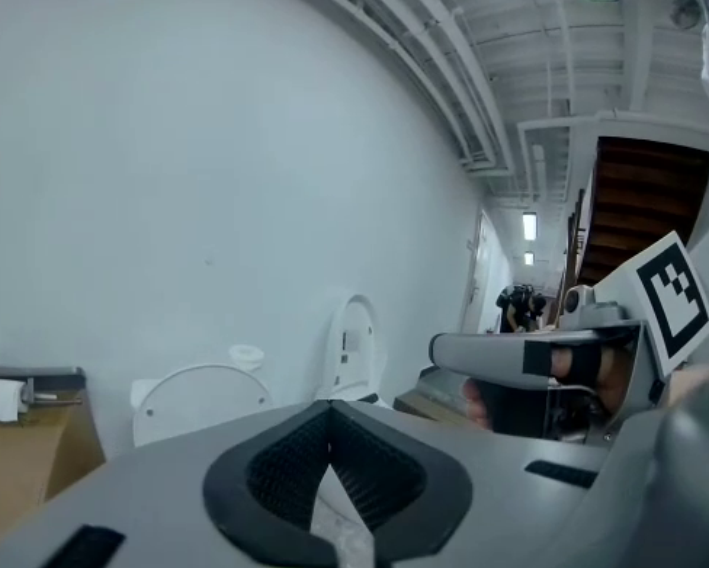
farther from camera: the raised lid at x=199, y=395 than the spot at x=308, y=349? no
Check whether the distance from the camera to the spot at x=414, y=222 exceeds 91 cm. yes
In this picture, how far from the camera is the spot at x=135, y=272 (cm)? Looks like 45.6 cm.
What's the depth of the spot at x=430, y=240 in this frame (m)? 1.697 m.
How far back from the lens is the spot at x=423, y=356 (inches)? 73.8 in.
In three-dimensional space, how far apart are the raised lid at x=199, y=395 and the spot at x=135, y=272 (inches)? It's about 16.4 in.
